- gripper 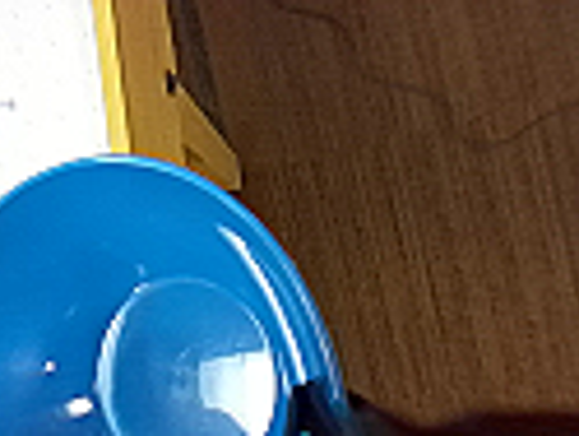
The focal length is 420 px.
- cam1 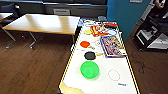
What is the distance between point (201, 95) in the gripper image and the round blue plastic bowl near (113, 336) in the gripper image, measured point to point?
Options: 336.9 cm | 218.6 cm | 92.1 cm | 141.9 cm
92.1 cm

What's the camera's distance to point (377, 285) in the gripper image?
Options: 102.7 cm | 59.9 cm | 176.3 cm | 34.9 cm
102.7 cm

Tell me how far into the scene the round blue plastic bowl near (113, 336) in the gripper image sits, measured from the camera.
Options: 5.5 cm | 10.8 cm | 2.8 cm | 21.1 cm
21.1 cm

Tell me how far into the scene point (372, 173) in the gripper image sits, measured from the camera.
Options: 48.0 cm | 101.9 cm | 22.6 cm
101.9 cm

